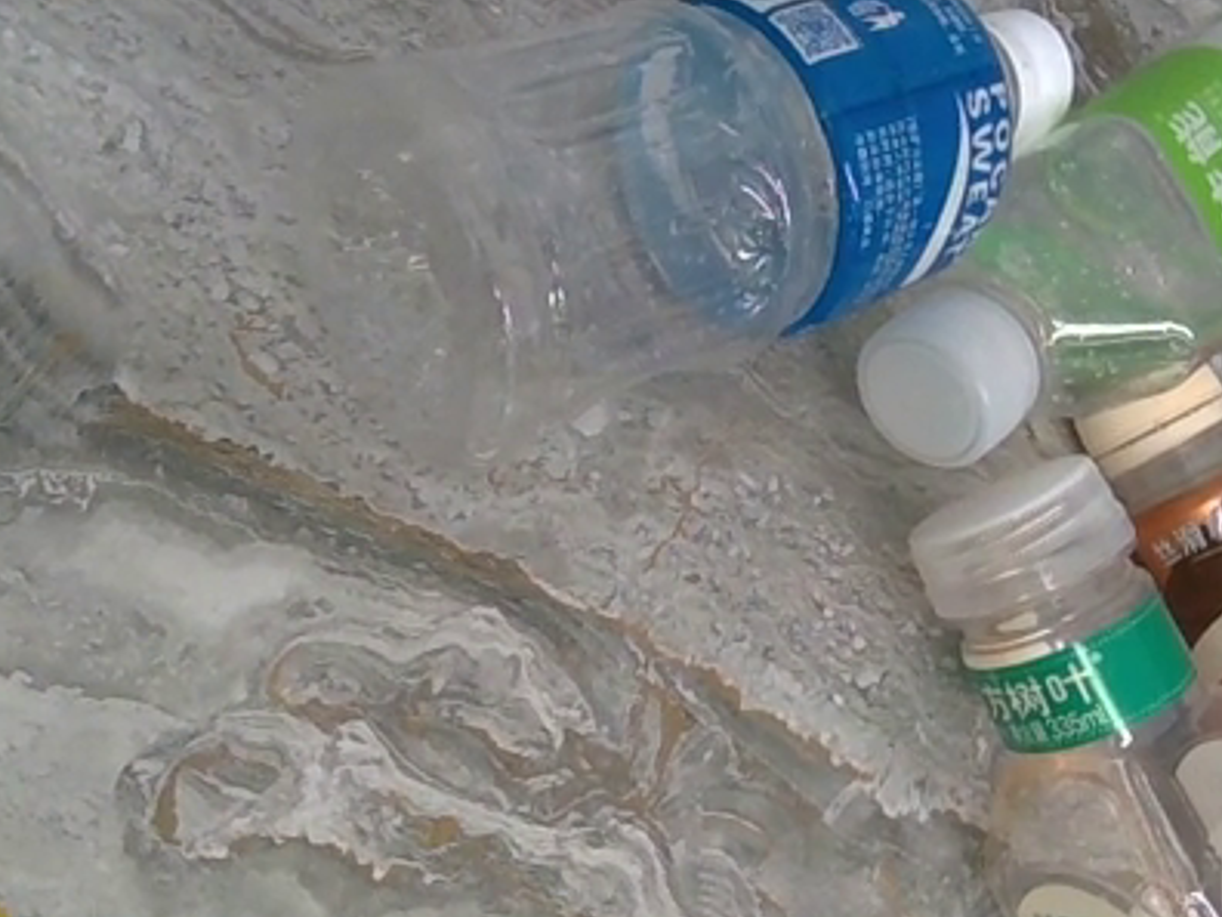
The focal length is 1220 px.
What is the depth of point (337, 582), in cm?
21.1
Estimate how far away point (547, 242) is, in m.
0.171
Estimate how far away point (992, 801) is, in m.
0.259
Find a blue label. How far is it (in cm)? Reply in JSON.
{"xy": [896, 63], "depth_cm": 20.3}
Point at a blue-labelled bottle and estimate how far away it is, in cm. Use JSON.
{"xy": [631, 196], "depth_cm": 17.9}
